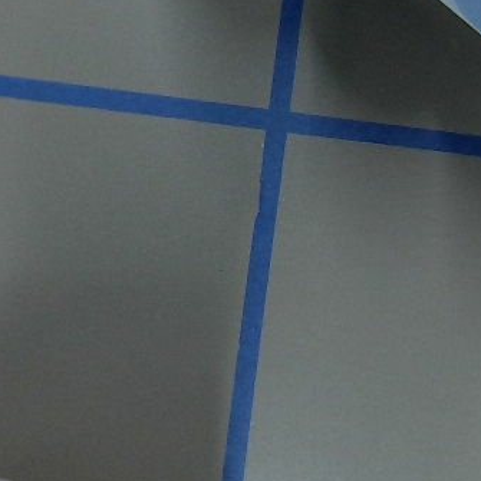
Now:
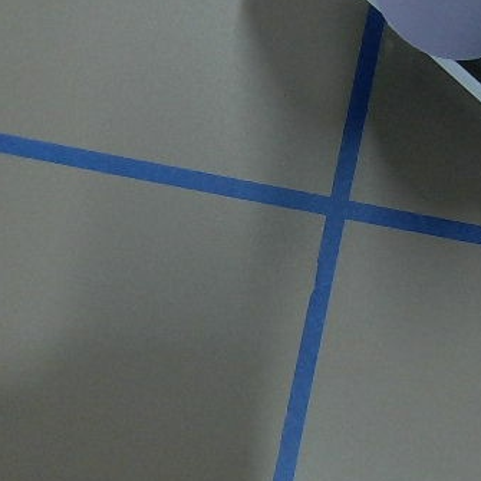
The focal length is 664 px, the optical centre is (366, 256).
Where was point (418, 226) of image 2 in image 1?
[367, 135]
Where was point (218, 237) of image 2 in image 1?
[149, 162]
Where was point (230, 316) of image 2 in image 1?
[169, 247]
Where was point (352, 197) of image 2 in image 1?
[293, 108]
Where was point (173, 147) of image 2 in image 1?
[90, 65]
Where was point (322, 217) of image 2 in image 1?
[261, 132]
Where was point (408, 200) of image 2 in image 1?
[355, 107]
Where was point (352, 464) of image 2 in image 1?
[313, 394]
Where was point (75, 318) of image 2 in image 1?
[1, 260]
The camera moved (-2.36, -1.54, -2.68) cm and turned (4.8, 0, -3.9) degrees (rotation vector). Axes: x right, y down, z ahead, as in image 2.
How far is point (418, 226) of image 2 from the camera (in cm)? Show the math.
Match in image 1: (367, 135)
Lens distortion: small
Without the rotation = (367, 135) rotated by (-4.8, 0, 3.9) degrees = (373, 192)
Parallax in x = 373 - 418 = -45 px
Pixels from centre = 373 - 366 = 7 px
Depth = (focal length * move right - pixels from centre * move ahead) / parallax = (664 * (-2.36) - 7 * (-2.68)) / (-45) = (-1567.04 - (-18.76)) / (-45) = -1548.28 / (-45) = 34.4 cm
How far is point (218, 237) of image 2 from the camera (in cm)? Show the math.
Match in image 1: (149, 162)
Lens distortion: small
Without the rotation = (149, 162) rotated by (-4.8, 0, 3.9) degrees = (156, 204)
Parallax in x = 156 - 218 = -62 px
Pixels from centre = 156 - 366 = -210 px
Depth = (focal length * move right - pixels from centre * move ahead) / parallax = (664 * (-2.36) - (-210) * (-2.68)) / (-62) = (-1567.04 - 562.8) / (-62) = -2129.84 / (-62) = 34.4 cm
